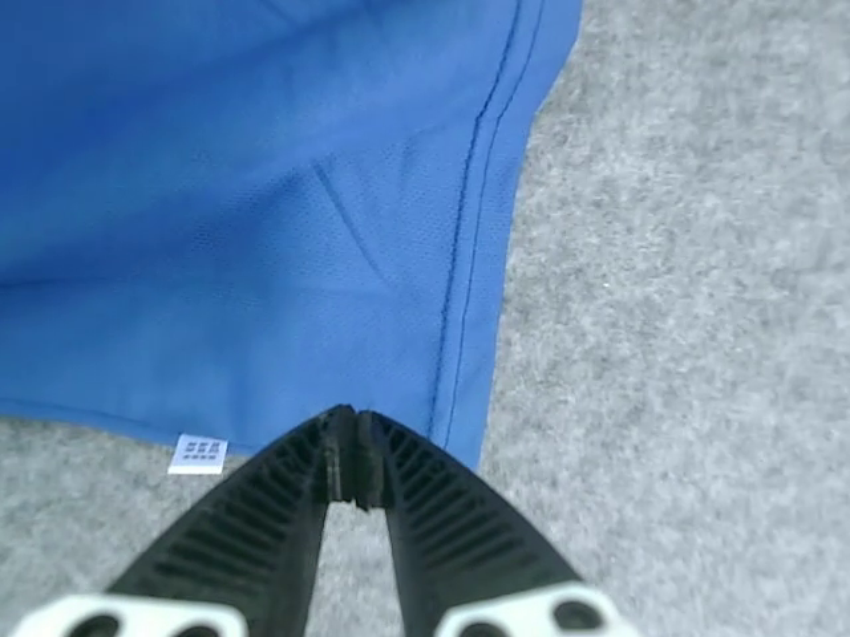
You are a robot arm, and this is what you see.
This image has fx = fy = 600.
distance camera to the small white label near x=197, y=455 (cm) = 18.7
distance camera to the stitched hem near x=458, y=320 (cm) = 18.2
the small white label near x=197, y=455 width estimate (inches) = 0.6
